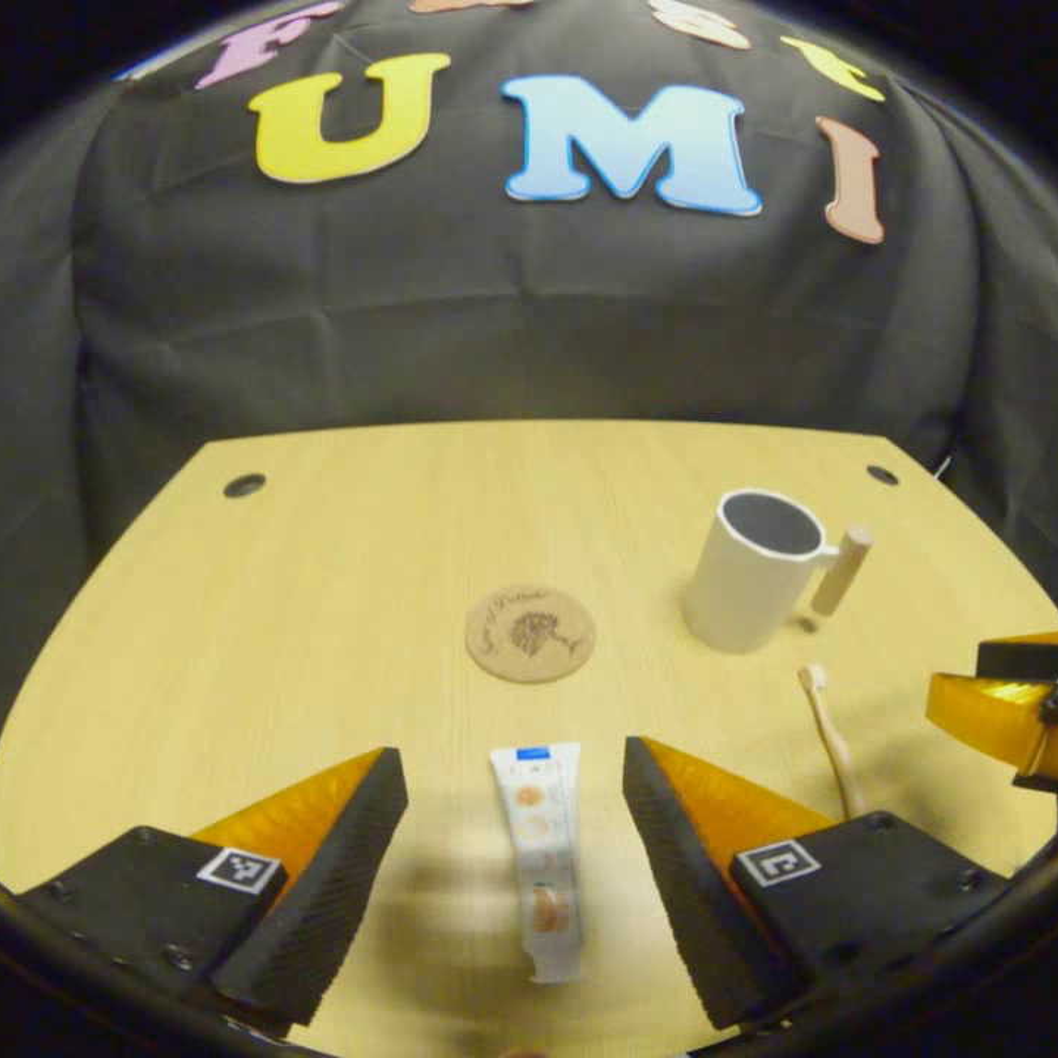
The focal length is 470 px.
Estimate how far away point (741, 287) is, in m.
0.605
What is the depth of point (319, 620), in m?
0.355
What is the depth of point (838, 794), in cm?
20.9
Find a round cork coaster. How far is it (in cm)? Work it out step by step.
Pixel: (532, 626)
Edge pixels: (466, 634), (594, 634)
Size in pixels = 594 − 466 = 128 px
Physical size ≈ 9.9 cm
Depth = focal length × physical size / size in pixels = 470 × 9.9 / 128 = 36.4 cm
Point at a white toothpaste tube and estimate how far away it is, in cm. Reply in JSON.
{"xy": [540, 769], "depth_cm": 24.7}
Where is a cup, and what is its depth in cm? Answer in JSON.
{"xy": [781, 541], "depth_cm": 32.2}
